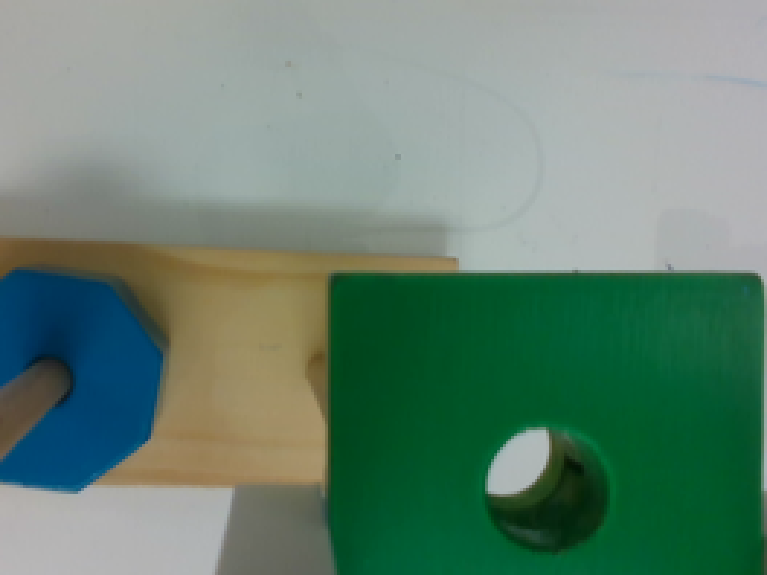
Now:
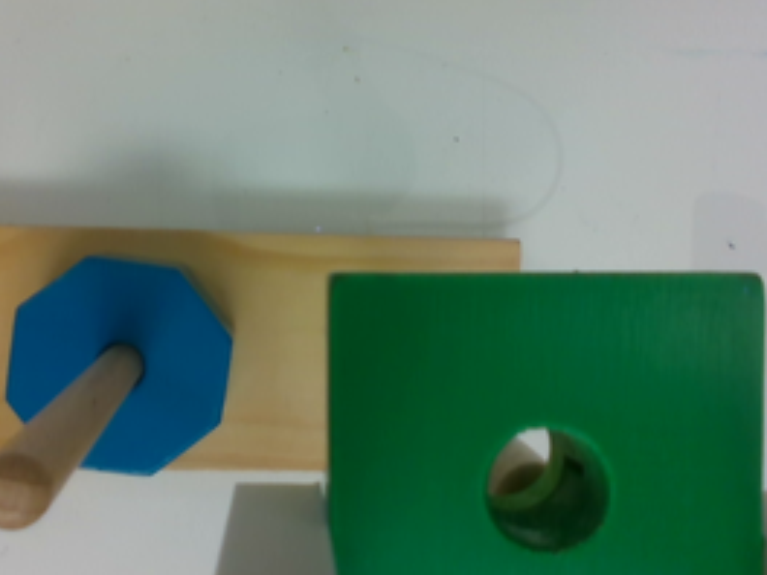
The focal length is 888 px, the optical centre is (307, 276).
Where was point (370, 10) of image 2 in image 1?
[314, 25]
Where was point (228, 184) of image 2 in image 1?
[168, 197]
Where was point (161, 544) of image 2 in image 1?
[94, 559]
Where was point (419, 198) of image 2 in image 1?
[361, 215]
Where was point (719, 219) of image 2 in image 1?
[658, 241]
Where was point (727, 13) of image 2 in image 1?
[670, 36]
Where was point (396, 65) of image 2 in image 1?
[339, 81]
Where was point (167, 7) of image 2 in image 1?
[109, 18]
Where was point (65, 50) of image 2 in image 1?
[5, 59]
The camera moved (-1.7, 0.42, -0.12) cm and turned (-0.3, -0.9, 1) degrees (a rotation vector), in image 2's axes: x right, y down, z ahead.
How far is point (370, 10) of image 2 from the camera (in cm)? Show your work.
Match in image 1: (314, 25)
Lens distortion: small
Corrected for the turn = (314, 25) rotated by (0.3, 0.9, -1) degrees = (324, 20)
Disparity in x = 324 - 370 = -46 px
Pixels from centre = 324 - 307 = 17 px
Depth = (focal length * move right - pixels from centre * move ahead) / disparity = (888 * (-1.7) - 17 * (-0.12)) / (-46) = (-1509.6 - (-2.04)) / (-46) = -1507.56 / (-46) = 32.8 cm
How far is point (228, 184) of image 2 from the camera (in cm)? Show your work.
Match in image 1: (168, 197)
Lens distortion: small
Corrected for the turn = (168, 197) rotated by (0.3, 0.9, -1) degrees = (181, 195)
Disparity in x = 181 - 228 = -47 px
Pixels from centre = 181 - 307 = -126 px
Depth = (focal length * move right - pixels from centre * move ahead) / disparity = (888 * (-1.7) - (-126) * (-0.12)) / (-47) = (-1509.6 - 15.12) / (-47) = -1524.72 / (-47) = 32.4 cm
